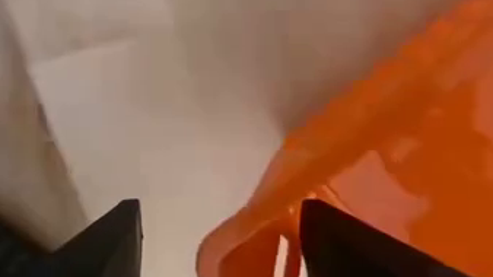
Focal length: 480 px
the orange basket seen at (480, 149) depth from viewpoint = 12.5 cm.
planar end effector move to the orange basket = 6.8 cm to the right / 0.8 cm up.
